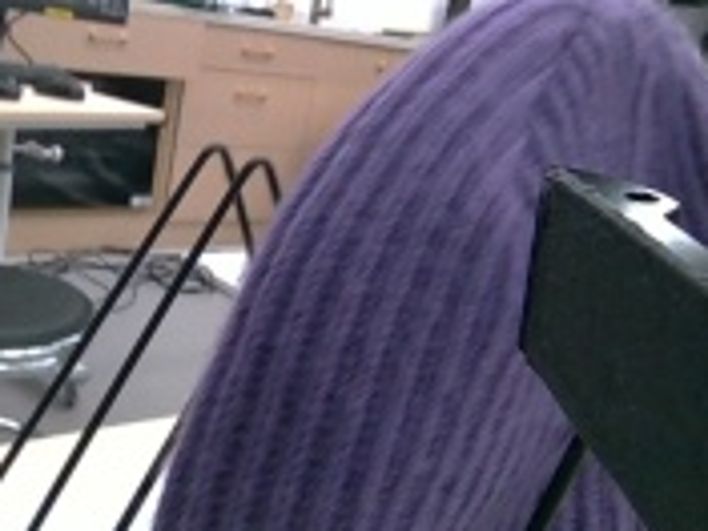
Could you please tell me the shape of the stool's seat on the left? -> Round and flat
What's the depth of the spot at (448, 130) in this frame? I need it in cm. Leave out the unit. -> 14.7
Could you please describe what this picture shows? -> A ribbed purple knitted item fills much of the view beside a dark gripper part and thin black rods, with a round stool, a table and wooden cabinets in the background.
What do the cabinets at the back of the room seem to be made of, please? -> They seem to be made of light-coloured wood or a wood-effect board.
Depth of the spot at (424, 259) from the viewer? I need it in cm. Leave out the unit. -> 13.9
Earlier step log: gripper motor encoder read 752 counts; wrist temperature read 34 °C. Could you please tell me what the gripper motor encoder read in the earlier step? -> The gripper motor encoder read 752 counts.
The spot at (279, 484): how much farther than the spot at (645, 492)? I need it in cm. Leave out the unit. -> 4.2
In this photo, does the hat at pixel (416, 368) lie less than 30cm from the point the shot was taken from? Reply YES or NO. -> YES
